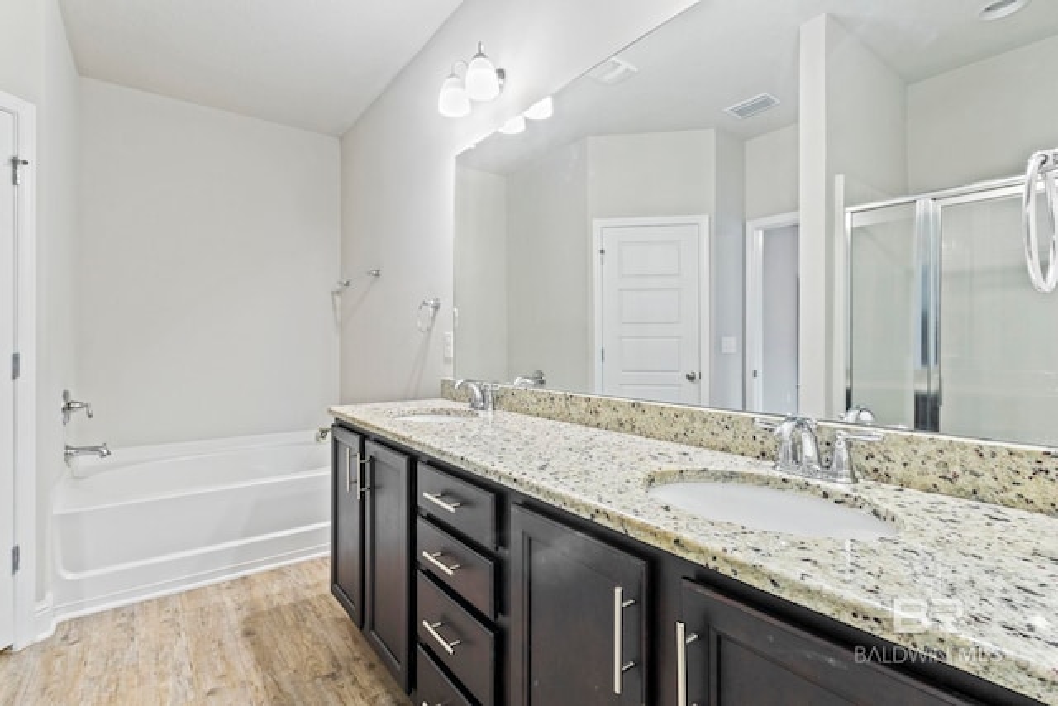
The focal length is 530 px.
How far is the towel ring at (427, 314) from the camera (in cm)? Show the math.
Opposite edges: (434, 297), (423, 332)
Real size ~ 18.4 cm
Size in the image = sqrt((434 - 423)**2 + (332 - 297)**2) = 37 px
Depth = focal length * real size / size in the image = 530 * 18.4 / 37 = 263.6 cm
